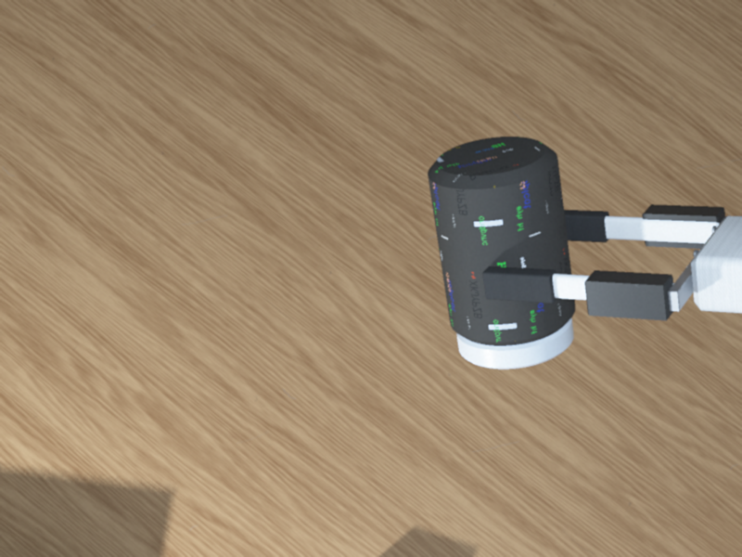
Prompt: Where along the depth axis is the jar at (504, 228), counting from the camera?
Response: 0.98 meters.

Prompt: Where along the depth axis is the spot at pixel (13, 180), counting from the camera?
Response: 1.35 meters.

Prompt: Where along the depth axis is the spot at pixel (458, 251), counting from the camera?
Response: 0.99 meters.

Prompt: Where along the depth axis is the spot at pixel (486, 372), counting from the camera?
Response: 1.30 meters.

